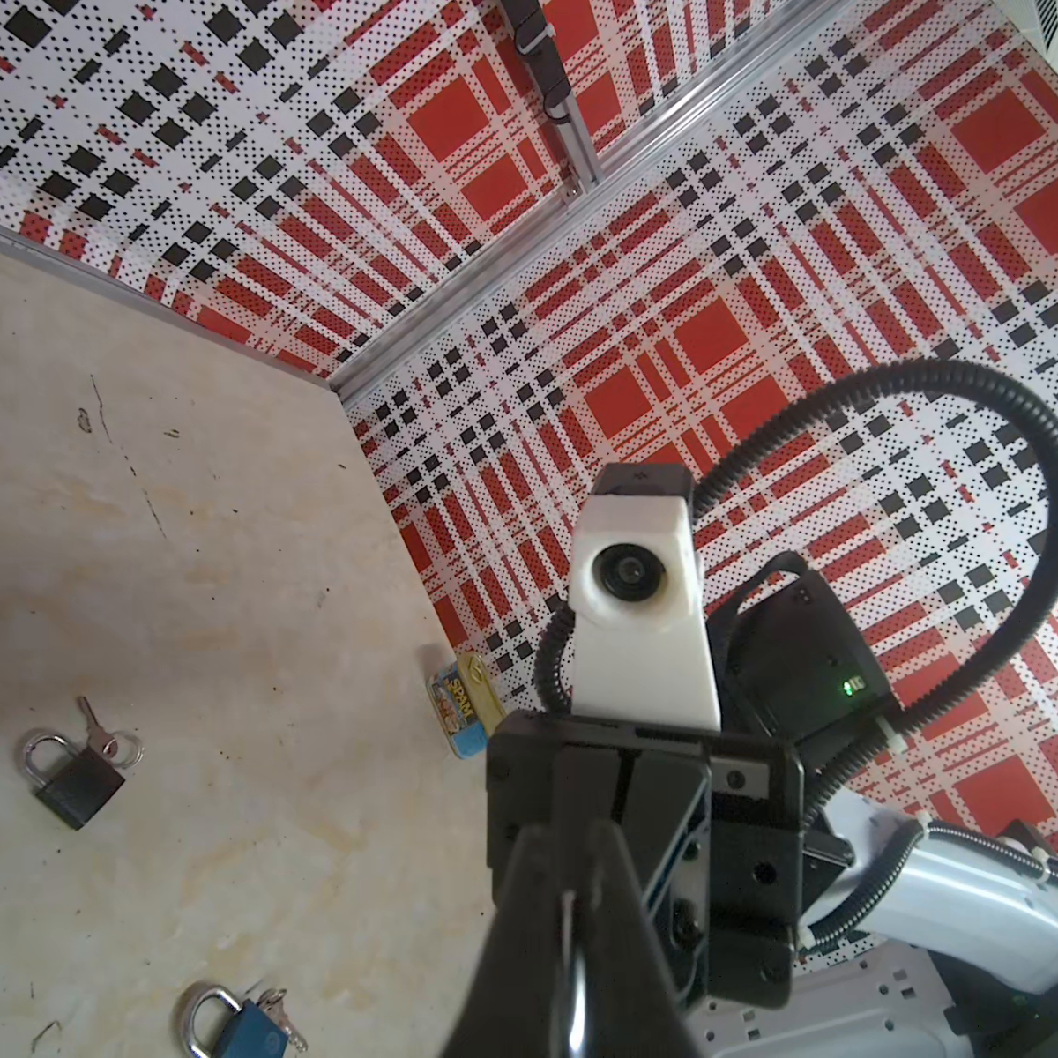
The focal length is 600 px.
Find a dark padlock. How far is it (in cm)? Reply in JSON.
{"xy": [76, 791], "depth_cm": 32.2}
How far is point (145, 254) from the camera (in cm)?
60.4
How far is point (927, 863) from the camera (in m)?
0.315
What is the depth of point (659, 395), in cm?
77.5
